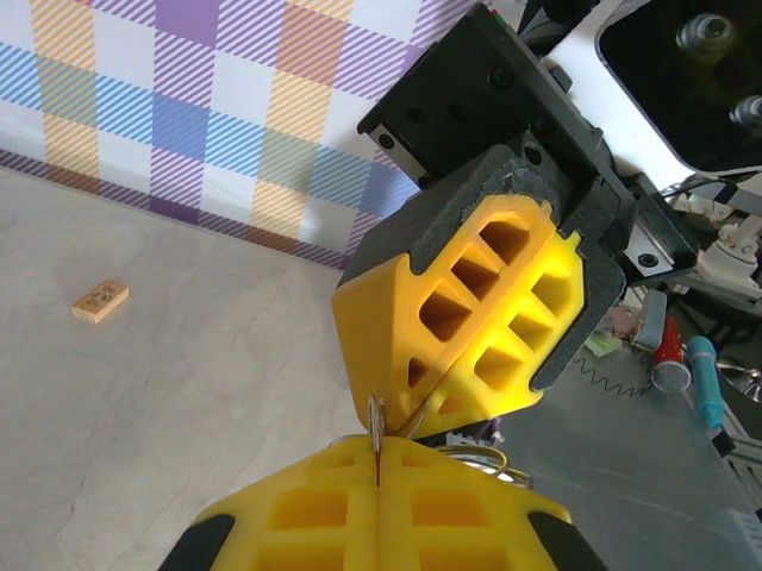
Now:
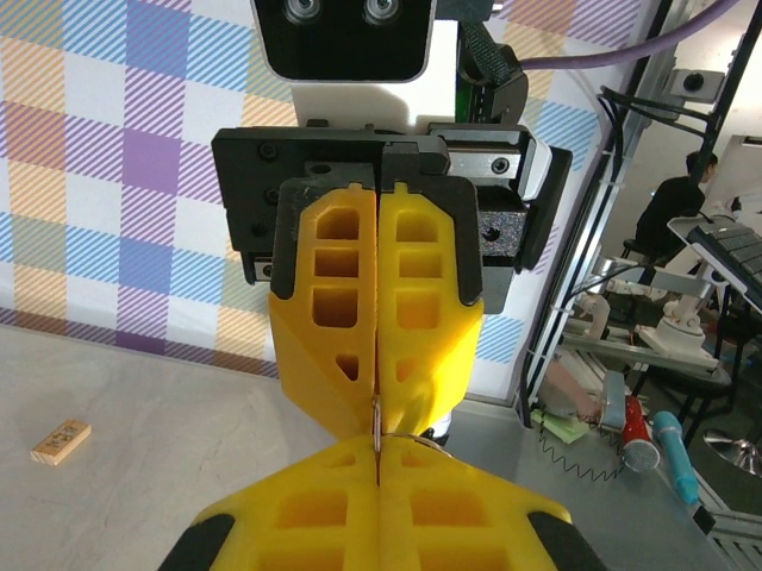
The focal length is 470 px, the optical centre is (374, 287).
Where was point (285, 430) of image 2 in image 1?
[318, 312]
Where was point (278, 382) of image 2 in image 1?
[312, 264]
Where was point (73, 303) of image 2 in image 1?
[105, 162]
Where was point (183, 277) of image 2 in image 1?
[220, 144]
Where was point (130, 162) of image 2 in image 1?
[165, 4]
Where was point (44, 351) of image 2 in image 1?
[79, 209]
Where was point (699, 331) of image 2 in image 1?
[753, 259]
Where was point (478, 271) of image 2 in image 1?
moved
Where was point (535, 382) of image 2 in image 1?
hidden
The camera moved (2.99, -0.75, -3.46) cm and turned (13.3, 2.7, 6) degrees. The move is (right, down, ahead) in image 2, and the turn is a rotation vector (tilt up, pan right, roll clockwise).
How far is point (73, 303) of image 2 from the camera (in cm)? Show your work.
Same point in image 1: (105, 162)
Lens distortion: small
Corrected for the turn = (105, 162) rotated by (-13.3, -2.7, -6) degrees = (77, 301)
Parallax in x = 77 - 73 = 4 px, too small to triangulate
Depth ~ 81.7 cm
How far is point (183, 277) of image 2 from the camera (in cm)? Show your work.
Same point in image 1: (220, 144)
Lens distortion: small
Corrected for the turn = (220, 144) rotated by (-13.3, -2.7, -6) degrees = (193, 273)
Parallax in x = 193 - 183 = 10 px
Pixels from centre = 193 - 374 = -181 px
Depth = (focal length * move right - pixels from centre * move ahead) / parallax = (470 * 2.99 - (-181) * (-3.46)) / 10 = (1405.3 - 626.26) / 10 = 779.04 / 10 = 77.9 cm
